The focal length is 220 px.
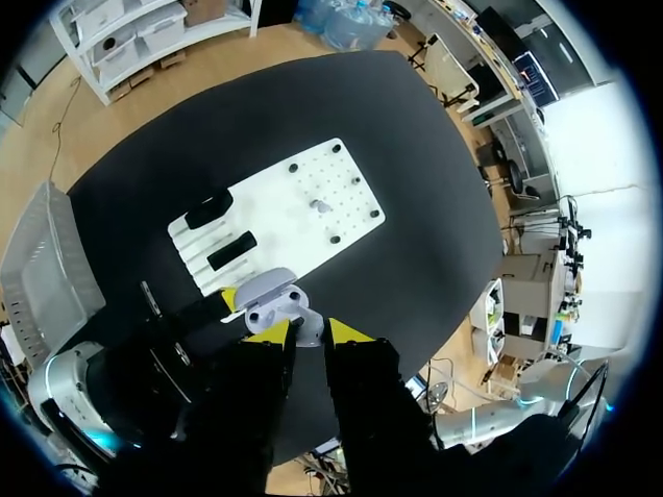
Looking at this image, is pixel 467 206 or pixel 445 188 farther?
pixel 467 206

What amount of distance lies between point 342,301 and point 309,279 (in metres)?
0.064

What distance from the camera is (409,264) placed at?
0.379m

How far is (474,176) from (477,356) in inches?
66.56

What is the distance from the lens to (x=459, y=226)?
435mm

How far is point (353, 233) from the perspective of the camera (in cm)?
33.3

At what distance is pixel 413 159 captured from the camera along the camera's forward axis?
39.0cm

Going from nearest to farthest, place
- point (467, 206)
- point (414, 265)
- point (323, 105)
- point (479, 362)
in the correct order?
point (323, 105)
point (414, 265)
point (467, 206)
point (479, 362)

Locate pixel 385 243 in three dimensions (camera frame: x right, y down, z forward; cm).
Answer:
(8.9, -0.8, 36.1)

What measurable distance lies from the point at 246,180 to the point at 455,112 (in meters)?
2.251

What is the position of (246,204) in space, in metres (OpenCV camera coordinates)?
(-0.114, -0.059, 0.277)

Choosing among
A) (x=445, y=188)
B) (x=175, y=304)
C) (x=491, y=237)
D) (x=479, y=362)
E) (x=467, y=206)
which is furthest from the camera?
(x=479, y=362)

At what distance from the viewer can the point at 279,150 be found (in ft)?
0.983

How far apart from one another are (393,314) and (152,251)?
1.304 feet

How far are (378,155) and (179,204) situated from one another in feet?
1.087

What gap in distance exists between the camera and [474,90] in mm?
779

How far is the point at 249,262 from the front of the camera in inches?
10.95

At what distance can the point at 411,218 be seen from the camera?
382mm

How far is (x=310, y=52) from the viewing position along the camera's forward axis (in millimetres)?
1100

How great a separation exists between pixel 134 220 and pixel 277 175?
227 mm

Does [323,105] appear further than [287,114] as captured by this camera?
Yes

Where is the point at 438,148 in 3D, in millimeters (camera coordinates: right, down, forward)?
(247, -224, 423)
